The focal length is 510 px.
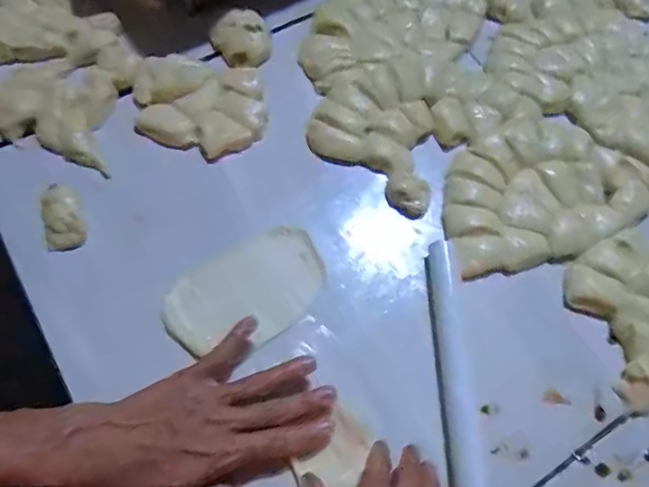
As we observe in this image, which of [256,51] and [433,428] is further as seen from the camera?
[256,51]

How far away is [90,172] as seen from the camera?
19.76 inches

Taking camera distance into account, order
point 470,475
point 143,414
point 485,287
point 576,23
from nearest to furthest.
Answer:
point 143,414, point 470,475, point 485,287, point 576,23

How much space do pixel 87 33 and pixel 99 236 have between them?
7.97 inches

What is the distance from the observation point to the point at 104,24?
1.739 feet

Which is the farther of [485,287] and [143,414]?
[485,287]

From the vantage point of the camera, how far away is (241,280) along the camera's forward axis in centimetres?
44.6

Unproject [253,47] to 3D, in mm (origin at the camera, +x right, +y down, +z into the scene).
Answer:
(-72, -201, 529)

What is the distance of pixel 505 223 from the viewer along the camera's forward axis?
0.460 meters

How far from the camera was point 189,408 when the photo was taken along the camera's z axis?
36.3 centimetres

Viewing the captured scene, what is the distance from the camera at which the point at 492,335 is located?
43.4cm

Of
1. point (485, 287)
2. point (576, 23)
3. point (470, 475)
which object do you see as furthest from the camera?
point (576, 23)

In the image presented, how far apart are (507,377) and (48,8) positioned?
1.892 feet

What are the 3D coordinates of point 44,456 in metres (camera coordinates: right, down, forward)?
(-0.169, 0.129, 0.316)

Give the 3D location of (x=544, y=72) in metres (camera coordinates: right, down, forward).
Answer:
(0.228, -0.177, 0.522)

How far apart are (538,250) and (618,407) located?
0.468 feet

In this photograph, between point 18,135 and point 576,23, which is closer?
point 18,135

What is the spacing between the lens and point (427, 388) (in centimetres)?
41.9

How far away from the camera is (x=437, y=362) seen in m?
0.426

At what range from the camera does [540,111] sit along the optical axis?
50.3 centimetres

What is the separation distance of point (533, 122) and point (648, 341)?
22.6 cm

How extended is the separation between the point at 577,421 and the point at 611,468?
0.041 m

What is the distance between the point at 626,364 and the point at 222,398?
33.2 cm
